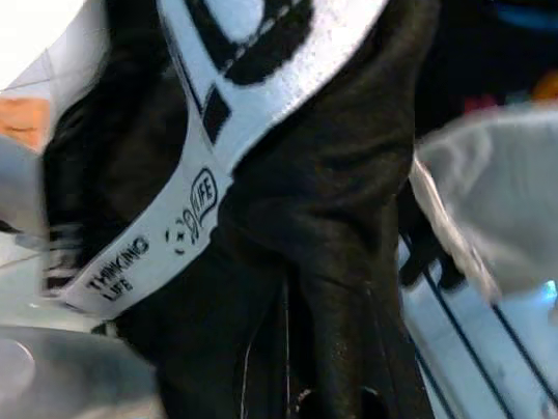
**In this image, which is closer: the spot at pixel [280, 47] or the spot at pixel [199, 189]?**
the spot at pixel [280, 47]

**How far does the spot at pixel [17, 167] sit from the spot at pixel [280, 47], in inches?**
around 17.2 inches

**What is the depth value of the spot at pixel [302, 26], in inches?**
around 3.0 inches

**How far away from the viewer does the spot at pixel [333, 90] sit, in inches?**
around 3.1 inches

**Give me the direct distance from the spot at pixel [8, 378] to the spot at pixel [199, 189]. Report lengths in inches.**
around 11.7 inches

**Quick one: depth of the spot at pixel [227, 81], in inches?**
around 3.5 inches

**camera to the spot at pixel [17, 167] distance pls
Report lengths in inches.**
around 16.7 inches

